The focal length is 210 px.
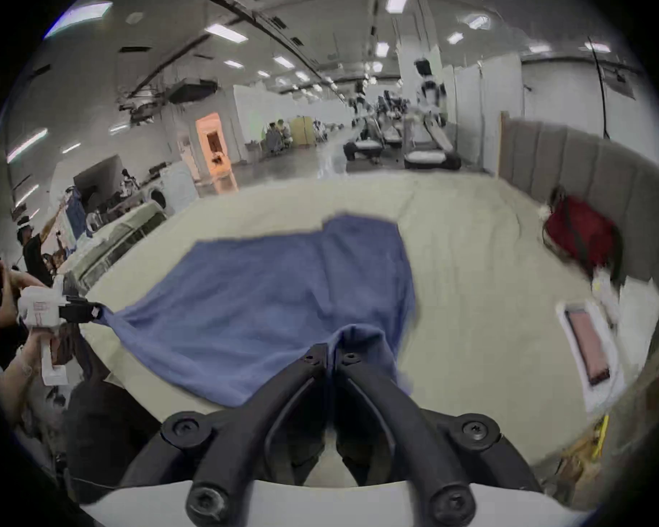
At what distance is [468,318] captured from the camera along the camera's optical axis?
25.9 cm

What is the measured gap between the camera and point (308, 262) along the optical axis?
42.7 centimetres

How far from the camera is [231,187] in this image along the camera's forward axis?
3696 mm

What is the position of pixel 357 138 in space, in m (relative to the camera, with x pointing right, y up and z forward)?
(0.514, 2.341, 3.356)

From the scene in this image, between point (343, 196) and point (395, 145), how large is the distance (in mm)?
4357

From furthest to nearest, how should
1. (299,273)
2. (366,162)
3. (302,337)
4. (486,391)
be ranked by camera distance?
(366,162) → (299,273) → (302,337) → (486,391)

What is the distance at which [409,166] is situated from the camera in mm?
2167

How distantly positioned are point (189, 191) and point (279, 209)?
2.697 metres

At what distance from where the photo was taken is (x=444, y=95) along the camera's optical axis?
1.566 meters

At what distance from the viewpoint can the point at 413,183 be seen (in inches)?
31.23

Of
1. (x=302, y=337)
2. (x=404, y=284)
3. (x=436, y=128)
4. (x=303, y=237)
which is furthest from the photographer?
(x=436, y=128)

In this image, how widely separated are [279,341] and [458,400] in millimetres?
250

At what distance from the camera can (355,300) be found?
1.002ft

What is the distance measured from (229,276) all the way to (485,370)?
1.639 ft

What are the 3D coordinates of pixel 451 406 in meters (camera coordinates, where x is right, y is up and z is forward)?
(0.140, -0.166, 0.170)

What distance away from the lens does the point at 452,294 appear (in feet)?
0.994

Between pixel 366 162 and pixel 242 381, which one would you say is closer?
pixel 242 381

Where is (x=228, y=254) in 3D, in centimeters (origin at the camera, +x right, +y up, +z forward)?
(-26.8, 2.3, 50.3)

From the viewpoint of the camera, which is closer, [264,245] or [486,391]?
[486,391]

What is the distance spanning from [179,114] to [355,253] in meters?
8.951

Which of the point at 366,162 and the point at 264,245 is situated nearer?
the point at 264,245

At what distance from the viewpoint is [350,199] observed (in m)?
0.705

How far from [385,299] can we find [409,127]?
3974mm
